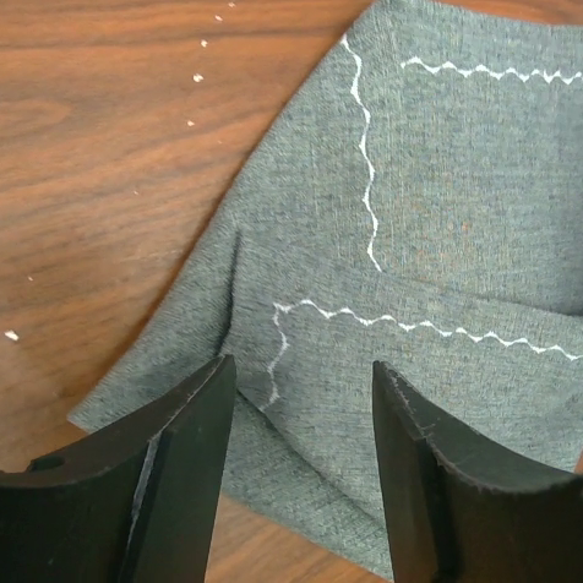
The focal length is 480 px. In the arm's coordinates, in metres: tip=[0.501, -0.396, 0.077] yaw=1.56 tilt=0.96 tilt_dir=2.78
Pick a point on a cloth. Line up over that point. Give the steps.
Cloth: pixel (425, 218)
Going straight down, the gripper lands at: (261, 360)
Offset right in the image ≈ 0.088 m
Offset up in the image ≈ 0.065 m
Image right, in the arm's axes = (cos(yaw), sin(yaw)) = (cos(1.56), sin(1.56)) = (0.011, 1.000)
Image up, in the arm's axes = (-sin(yaw), cos(yaw)) = (-1.000, 0.011)
Move = offset right × image right + offset up × image up = 0.088 × (0.011, 1.000) + 0.065 × (-1.000, 0.011) = (-0.064, 0.089) m
New position = tip + move = (0.501, -0.396) + (-0.064, 0.089) = (0.437, -0.307) m
Distance to move = √((-0.064)² + 0.089²) = 0.110 m
Lined up already (within 0.02 m)? 0.110 ≥ 0.02, so no
